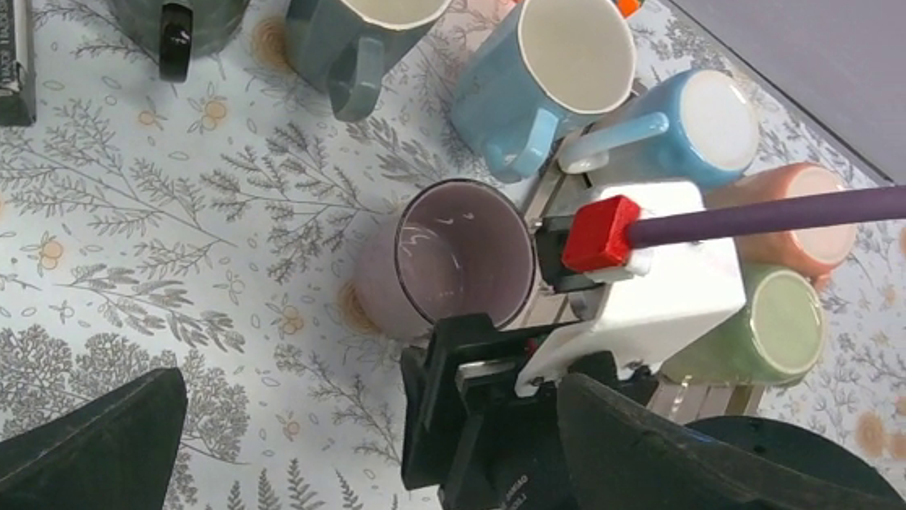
### After a horizontal flip (left swapped with right), which half of the image would the blue mug seen at (692,127) be in, right or left?
left

### Is the gripper's right side, from the camera's view, the side facing the blue mug seen at (692,127)?
yes

### In the camera view, is neither 'the gripper is right of the green mug seen at (772,341)' nor 'the green mug seen at (772,341) is left of the gripper' false?
no

